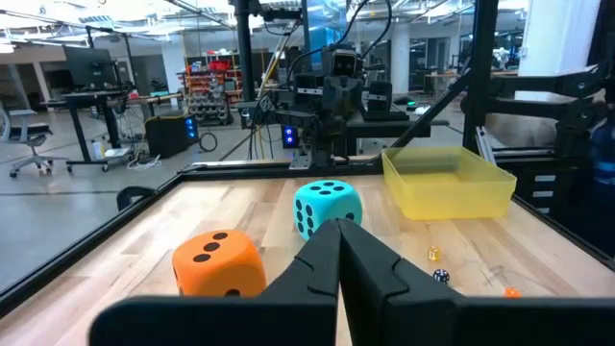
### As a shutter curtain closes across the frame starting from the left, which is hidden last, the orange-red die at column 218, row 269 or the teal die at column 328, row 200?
the teal die

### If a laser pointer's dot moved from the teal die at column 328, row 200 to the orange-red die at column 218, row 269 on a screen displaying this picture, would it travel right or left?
left

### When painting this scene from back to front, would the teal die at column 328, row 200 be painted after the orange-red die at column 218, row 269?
no

